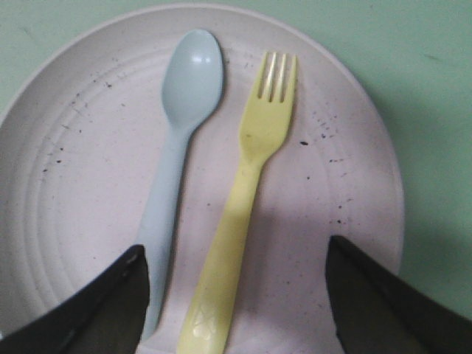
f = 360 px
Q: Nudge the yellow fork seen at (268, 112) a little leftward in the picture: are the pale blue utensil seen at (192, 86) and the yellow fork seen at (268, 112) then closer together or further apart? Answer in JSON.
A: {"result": "closer together"}
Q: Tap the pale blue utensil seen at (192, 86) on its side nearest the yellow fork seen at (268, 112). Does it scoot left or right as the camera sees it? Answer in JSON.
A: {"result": "left"}
